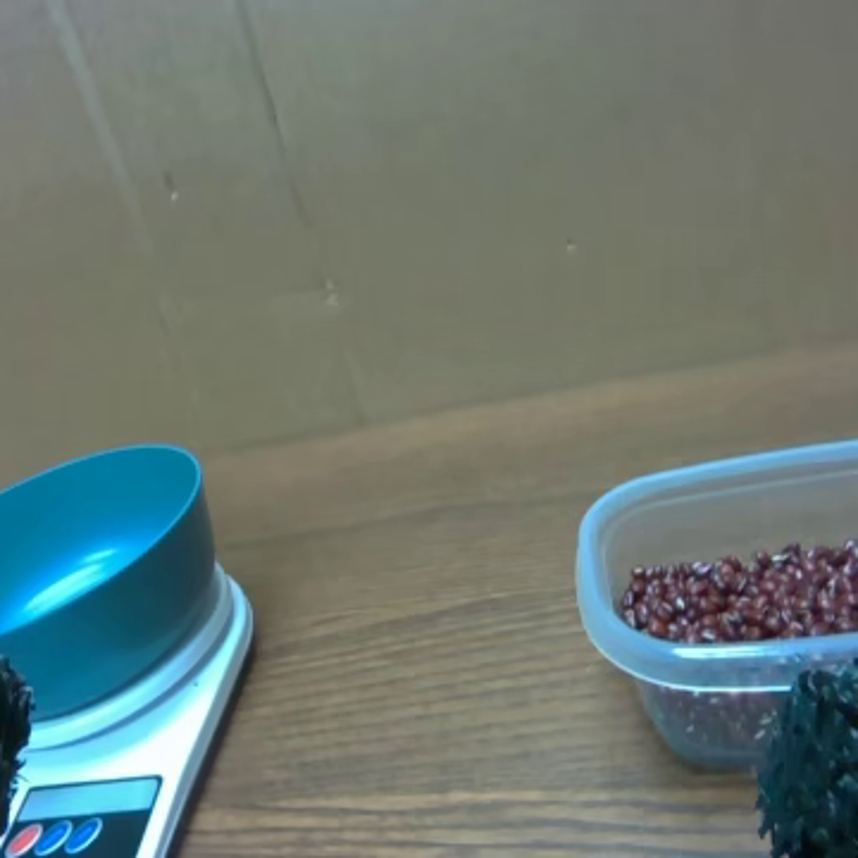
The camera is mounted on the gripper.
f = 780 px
Is the strip of image to the left of the white scale @ (115, 759) narrower than the strip to its right?
yes
Measuring x from the photo's centre, increasing to the left, is the white scale @ (115, 759)'s horizontal error negative or positive?
positive
